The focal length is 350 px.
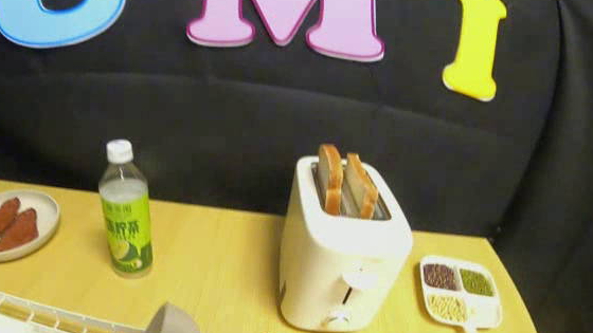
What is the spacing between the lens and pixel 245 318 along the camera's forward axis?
0.385m

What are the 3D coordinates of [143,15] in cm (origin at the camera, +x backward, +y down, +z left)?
(-50.0, -30.7, 23.2)

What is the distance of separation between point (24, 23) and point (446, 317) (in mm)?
902

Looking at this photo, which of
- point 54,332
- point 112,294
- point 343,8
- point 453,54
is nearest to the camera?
point 54,332

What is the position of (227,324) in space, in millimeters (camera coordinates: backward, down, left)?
(-372, 217, 74)

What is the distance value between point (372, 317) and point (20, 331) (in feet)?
1.396

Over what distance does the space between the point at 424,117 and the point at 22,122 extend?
2.682 ft

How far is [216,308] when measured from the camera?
0.392 meters

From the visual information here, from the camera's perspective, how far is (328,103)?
0.625m

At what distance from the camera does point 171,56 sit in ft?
1.778

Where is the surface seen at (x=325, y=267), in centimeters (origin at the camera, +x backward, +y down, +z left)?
(-33.4, 11.3, -3.3)

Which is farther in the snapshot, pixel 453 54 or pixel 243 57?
pixel 453 54

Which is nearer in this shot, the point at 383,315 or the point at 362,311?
the point at 362,311

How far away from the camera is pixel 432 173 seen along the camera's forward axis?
2.407 feet

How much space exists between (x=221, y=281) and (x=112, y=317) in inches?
6.23

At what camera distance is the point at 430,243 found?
0.617 metres

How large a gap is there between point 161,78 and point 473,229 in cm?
85.0

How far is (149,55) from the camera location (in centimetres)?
53.5

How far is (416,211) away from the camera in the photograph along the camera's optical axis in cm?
77.1

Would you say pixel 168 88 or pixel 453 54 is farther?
pixel 453 54

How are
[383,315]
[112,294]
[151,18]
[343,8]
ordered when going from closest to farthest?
[112,294] < [383,315] < [151,18] < [343,8]

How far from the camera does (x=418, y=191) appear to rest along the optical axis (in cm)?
74.8

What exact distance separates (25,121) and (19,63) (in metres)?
0.144
